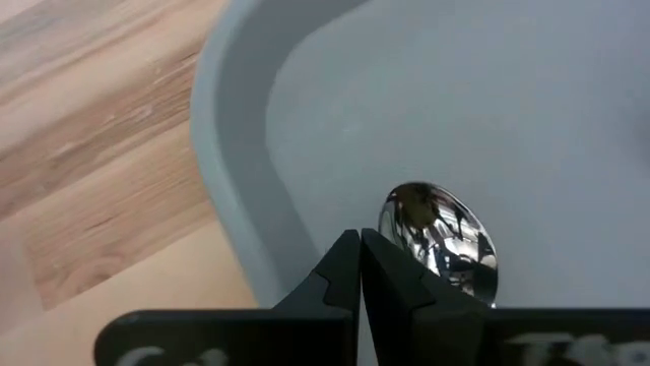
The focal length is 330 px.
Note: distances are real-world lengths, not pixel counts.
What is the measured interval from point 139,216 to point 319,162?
0.077 metres

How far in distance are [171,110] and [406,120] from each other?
0.098 metres

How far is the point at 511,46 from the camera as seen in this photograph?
12.9 cm

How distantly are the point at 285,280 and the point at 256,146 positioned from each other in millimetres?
51

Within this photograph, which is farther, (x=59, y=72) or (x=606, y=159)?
(x=59, y=72)

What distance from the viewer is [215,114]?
0.379ft

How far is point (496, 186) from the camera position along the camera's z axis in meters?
0.121

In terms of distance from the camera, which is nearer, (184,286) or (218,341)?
(218,341)

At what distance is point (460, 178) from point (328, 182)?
50mm

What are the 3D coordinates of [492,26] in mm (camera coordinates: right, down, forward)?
(66, -64, 131)

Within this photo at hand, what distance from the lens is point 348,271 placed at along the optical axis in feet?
0.242

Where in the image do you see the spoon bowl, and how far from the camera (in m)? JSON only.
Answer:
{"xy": [438, 242], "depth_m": 0.108}

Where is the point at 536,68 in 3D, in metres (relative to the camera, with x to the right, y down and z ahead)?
(0.082, -0.046, 0.127)

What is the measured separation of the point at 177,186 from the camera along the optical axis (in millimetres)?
134

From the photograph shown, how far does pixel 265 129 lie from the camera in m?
0.130

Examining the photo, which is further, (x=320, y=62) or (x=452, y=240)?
(x=320, y=62)

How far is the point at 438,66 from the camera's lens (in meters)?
0.131

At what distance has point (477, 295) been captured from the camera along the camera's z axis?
0.347ft
